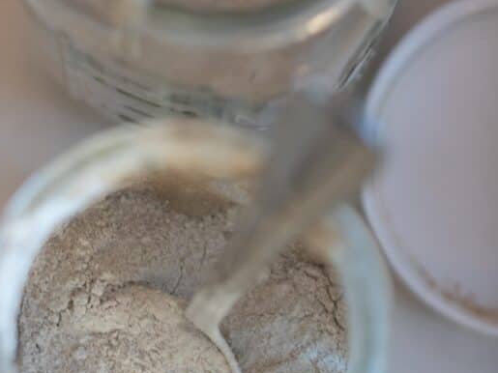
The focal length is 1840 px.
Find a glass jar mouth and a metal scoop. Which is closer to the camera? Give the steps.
Glass jar mouth: at (10, 284), depth ~ 40.0 cm
Metal scoop: at (286, 206), depth ~ 34.7 cm
Compare the depths: 34.7 < 40.0
Closer: metal scoop
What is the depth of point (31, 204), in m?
0.400
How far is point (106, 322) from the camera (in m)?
0.439
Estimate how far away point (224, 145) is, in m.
0.397
